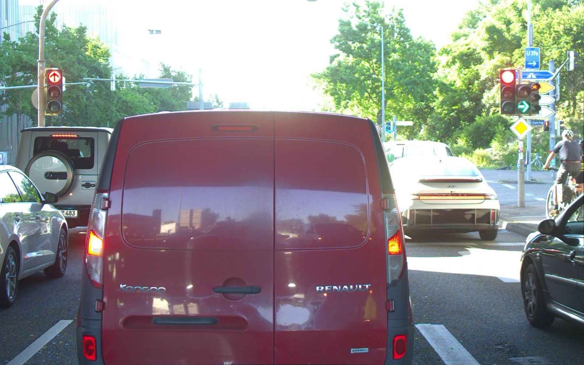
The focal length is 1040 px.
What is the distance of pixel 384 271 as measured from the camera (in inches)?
203

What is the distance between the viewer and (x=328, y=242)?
5.12 meters

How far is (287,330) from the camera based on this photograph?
5051mm

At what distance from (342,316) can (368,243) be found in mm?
378

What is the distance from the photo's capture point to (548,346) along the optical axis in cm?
855

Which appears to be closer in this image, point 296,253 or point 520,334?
point 296,253

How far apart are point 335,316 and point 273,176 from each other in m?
0.74

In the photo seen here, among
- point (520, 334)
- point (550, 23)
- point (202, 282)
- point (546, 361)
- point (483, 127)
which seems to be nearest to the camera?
point (202, 282)

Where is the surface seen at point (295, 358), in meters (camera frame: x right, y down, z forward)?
(0.03, 0.87, 5.07)

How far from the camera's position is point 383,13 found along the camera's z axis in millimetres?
74699

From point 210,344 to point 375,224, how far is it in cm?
100

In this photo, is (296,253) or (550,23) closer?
(296,253)

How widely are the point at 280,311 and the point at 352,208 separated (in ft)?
2.01

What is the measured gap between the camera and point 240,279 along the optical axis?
506 centimetres

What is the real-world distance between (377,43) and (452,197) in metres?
55.1

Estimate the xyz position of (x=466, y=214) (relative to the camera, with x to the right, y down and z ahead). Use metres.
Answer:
(2.94, 0.60, 17.40)

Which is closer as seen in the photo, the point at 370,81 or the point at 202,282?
the point at 202,282

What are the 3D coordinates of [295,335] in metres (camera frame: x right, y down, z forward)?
(0.03, 0.75, 5.04)

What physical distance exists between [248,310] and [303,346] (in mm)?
321

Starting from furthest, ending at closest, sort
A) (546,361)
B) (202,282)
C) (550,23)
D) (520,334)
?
(550,23) > (520,334) > (546,361) > (202,282)

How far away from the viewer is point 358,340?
5140 mm

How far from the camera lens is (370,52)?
7246 cm

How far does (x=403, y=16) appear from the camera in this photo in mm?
71744
